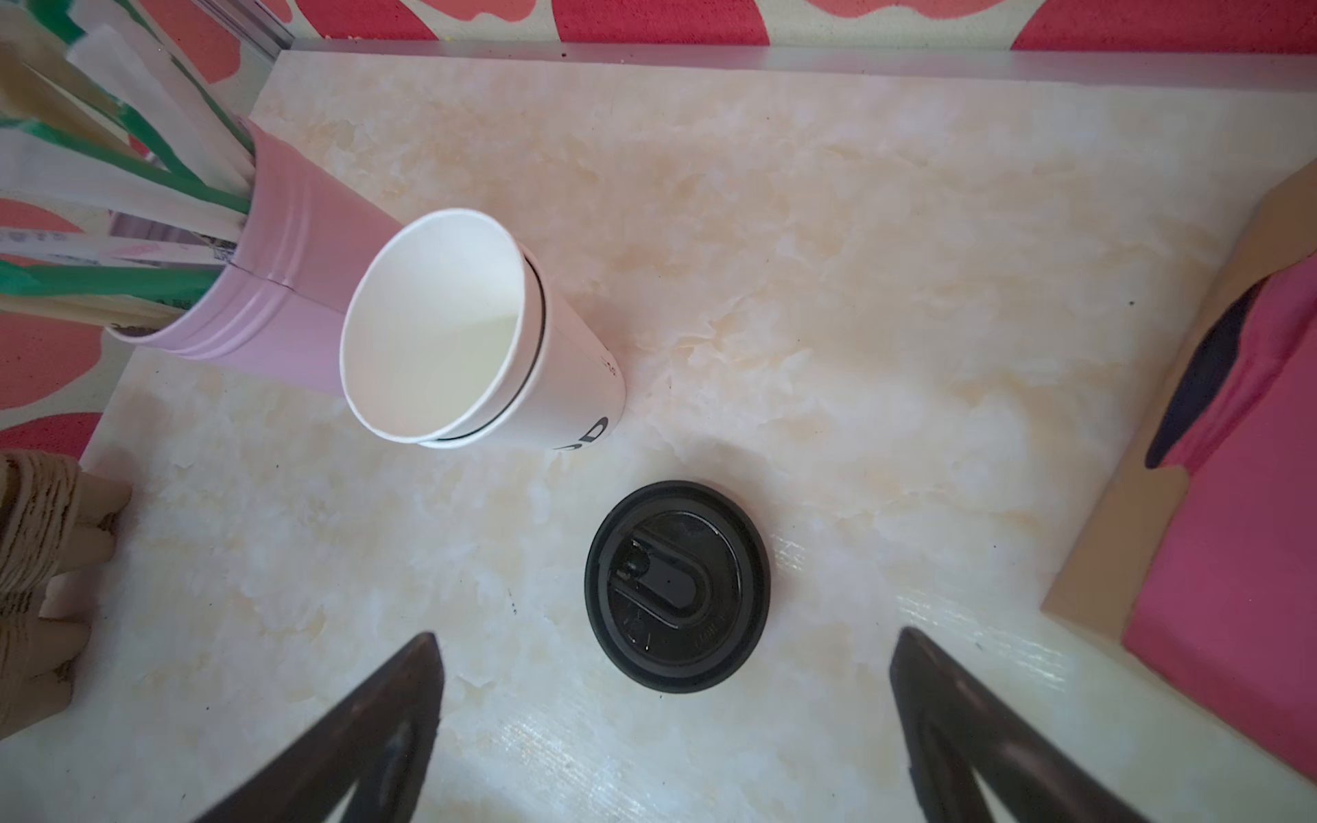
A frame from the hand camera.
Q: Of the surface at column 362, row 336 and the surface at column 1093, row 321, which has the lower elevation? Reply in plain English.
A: The surface at column 1093, row 321 is lower.
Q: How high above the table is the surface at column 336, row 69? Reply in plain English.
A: It's 0.0 cm up.
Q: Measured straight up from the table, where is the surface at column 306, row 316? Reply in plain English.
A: It's 12.4 cm up.
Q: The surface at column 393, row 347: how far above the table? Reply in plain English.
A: It's 11.2 cm up.
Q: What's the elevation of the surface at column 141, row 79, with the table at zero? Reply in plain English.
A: Its height is 19.8 cm.
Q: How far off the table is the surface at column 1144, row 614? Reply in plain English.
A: It's 5.7 cm up.
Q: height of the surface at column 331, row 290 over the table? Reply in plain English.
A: Its height is 12.0 cm.
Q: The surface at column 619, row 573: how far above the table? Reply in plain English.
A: It's 4.3 cm up.
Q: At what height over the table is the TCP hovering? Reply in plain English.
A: The tips are 15.7 cm up.
